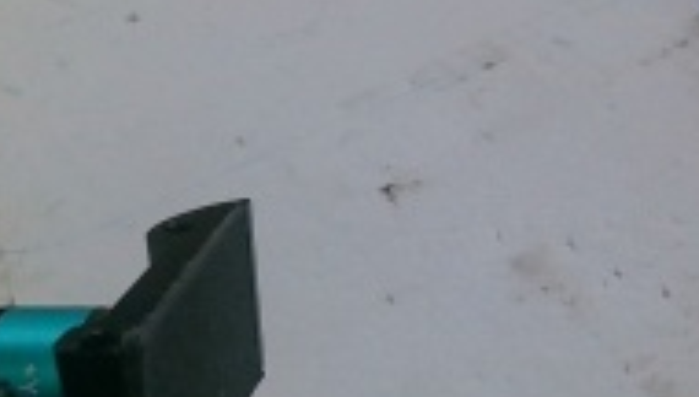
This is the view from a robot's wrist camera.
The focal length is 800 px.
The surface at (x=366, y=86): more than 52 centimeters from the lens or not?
No.
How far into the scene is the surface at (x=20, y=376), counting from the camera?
8.3 centimeters.
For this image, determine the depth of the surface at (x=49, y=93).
31.0 centimeters.
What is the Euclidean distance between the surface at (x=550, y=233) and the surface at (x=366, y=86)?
9.7 centimeters.
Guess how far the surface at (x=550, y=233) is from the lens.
23.1 centimeters.
